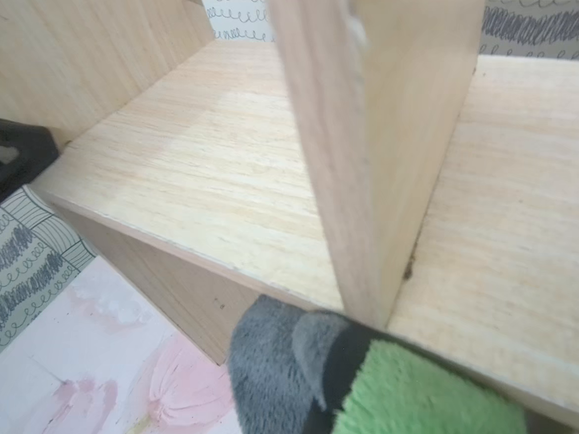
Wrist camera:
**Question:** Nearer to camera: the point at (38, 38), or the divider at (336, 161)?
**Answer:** The divider at (336, 161).

